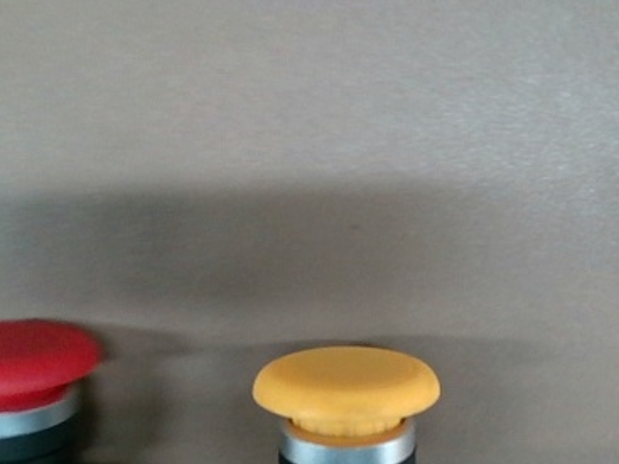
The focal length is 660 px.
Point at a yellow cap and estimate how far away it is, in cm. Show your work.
Location: (333, 390)
Endpoints: (253, 391), (439, 391)
Apparent span = 439 - 253 = 186 px
Real span ≈ 3.8 cm
Distance = focal length · real span / apparent span = 660 · 3.8 / 186 = 13.5 cm
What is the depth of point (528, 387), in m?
0.167
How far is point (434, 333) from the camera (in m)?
0.164
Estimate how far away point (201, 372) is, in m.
0.166
